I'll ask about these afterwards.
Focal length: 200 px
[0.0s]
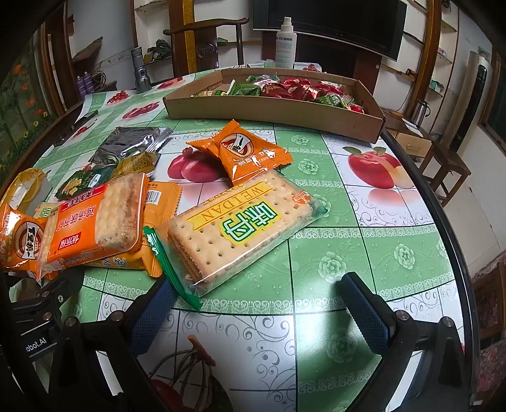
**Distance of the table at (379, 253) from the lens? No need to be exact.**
About 12 cm.

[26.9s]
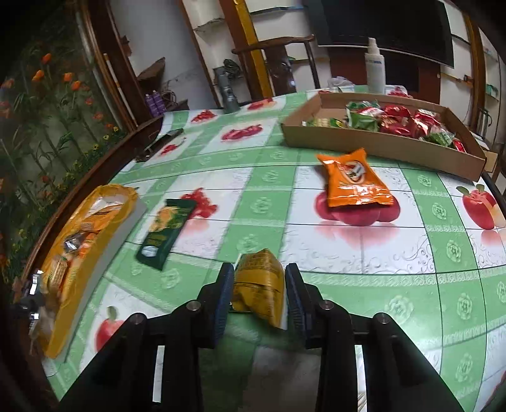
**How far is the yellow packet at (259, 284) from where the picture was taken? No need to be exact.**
About 11 cm.

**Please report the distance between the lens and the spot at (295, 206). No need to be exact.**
About 19 cm.

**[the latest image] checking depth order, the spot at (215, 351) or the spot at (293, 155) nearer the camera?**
The spot at (215, 351).

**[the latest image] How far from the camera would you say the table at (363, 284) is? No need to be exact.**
About 12 cm.

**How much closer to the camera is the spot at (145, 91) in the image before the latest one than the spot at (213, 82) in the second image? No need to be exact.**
77 cm.

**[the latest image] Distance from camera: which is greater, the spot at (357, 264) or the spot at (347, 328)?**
The spot at (357, 264).

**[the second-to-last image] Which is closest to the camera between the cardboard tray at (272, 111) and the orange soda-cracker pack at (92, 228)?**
The orange soda-cracker pack.

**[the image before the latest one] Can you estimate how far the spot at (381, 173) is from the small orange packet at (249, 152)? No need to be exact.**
About 14 cm.

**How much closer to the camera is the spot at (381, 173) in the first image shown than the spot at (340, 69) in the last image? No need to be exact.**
88 cm.

